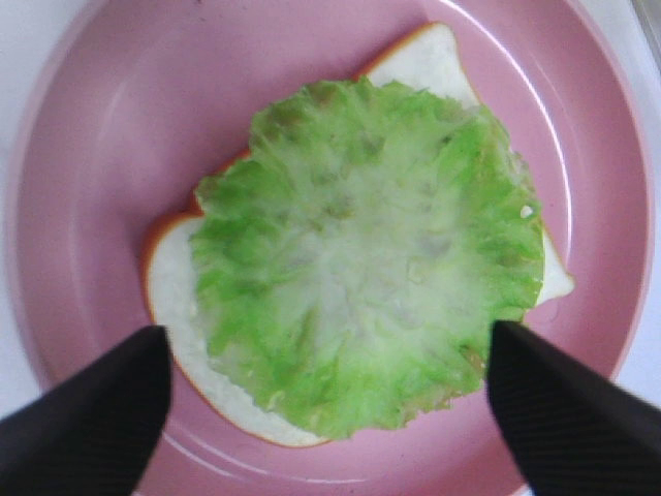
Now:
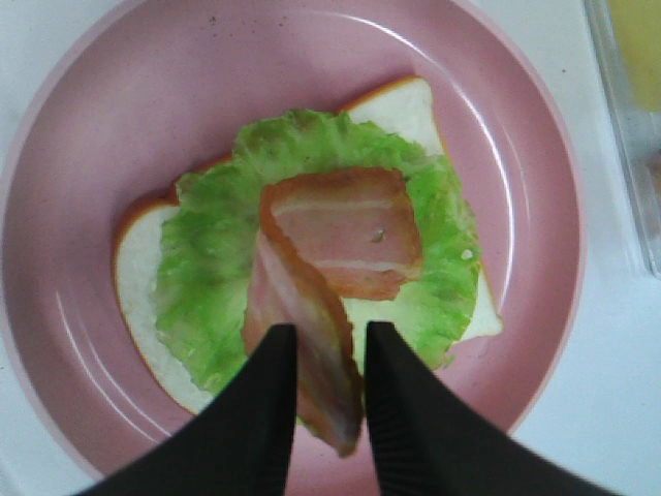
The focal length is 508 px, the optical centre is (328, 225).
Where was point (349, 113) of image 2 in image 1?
[369, 76]
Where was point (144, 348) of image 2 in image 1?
[194, 378]
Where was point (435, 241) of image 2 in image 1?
[487, 203]
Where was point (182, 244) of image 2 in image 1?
[215, 257]
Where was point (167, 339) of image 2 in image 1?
[221, 365]
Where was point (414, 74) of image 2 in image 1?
[429, 21]
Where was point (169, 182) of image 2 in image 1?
[186, 192]
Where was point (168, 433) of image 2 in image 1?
[236, 462]
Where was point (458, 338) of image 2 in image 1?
[531, 305]
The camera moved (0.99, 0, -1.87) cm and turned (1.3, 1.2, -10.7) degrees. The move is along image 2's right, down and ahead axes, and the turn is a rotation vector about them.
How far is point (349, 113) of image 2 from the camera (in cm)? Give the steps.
Same point in image 1: (369, 76)
Lens distortion: small
Without the rotation = (369, 76) rotated by (-1.3, -1.2, 10.7) degrees = (384, 98)
Parallax in x = 384 - 349 = 35 px
Pixels from centre = 384 - 328 = 56 px
Depth = (focal length * move right - pixels from centre * move ahead) / parallax = (508 * 0.99 - 56 * (-1.87)) / 35 = (502.92 - (-104.72)) / 35 = 607.64 / 35 = 17.4 cm
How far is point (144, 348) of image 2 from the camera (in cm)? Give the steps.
Same point in image 1: (194, 378)
Lens distortion: small
Without the rotation = (194, 378) rotated by (-1.3, -1.2, 10.7) degrees = (154, 363)
Parallax in y = 363 - 348 = 15 px
Pixels from centre = 363 - 225 = 138 px
Depth = (focal length * move down - pixels from centre * move ahead) / parallax = (508 * 0 - 138 * (-1.87)) / 15 = (0 - (-258.06)) / 15 = 258.06 / 15 = 17.2 cm
